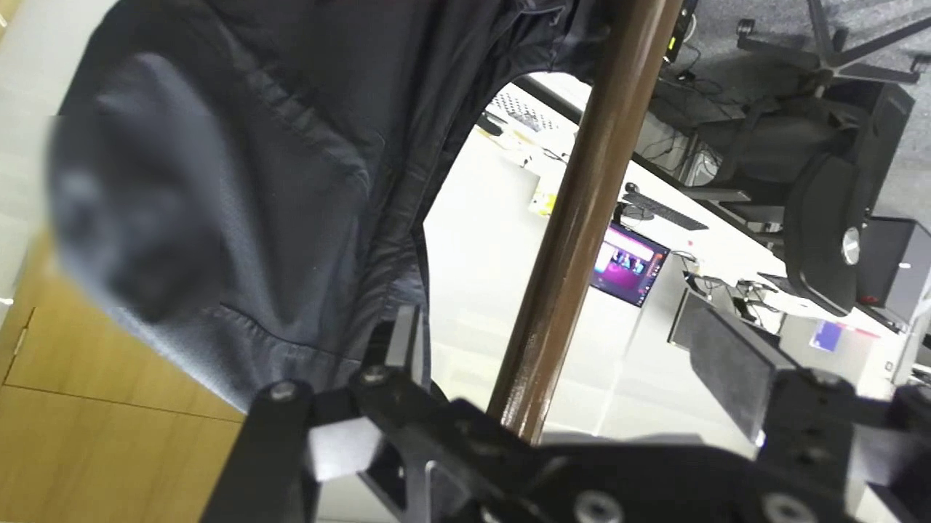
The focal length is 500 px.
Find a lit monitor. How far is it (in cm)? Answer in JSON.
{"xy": [628, 265], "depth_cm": 264.2}
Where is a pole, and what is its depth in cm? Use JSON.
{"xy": [582, 219], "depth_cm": 32.2}
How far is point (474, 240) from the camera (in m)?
2.607
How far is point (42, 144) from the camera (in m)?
1.763
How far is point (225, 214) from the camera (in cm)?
24.3
